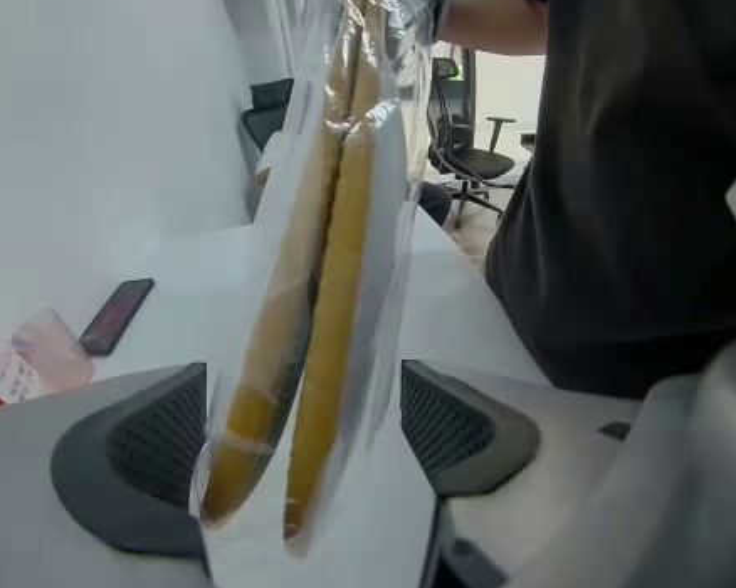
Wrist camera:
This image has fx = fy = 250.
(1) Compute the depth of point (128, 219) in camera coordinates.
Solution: Roughly 34.9 centimeters.
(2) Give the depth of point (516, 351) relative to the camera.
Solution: Roughly 26.2 centimeters.
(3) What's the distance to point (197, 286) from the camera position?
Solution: Roughly 34.9 centimeters.
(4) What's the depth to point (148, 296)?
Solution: Roughly 32.8 centimeters.
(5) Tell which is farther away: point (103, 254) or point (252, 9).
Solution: Point (252, 9).
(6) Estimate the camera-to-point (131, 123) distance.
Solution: Roughly 31.8 centimeters.
